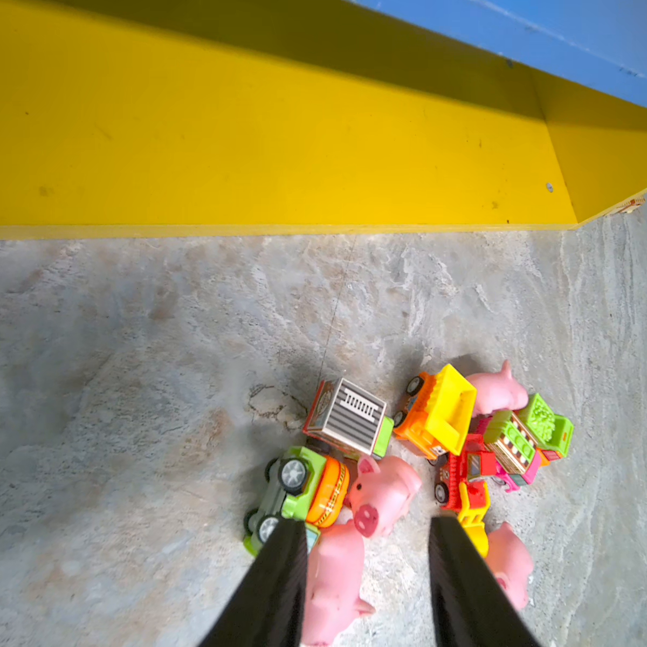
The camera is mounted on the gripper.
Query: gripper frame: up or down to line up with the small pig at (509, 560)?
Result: Down.
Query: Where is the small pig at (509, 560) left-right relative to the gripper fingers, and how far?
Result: Right by 8cm.
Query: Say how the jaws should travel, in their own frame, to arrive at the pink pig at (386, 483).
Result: Right by 1cm / down by 6cm / forward by 7cm.
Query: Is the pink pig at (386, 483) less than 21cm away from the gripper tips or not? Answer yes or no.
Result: Yes.
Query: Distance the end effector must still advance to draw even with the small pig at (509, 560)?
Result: ~7cm.
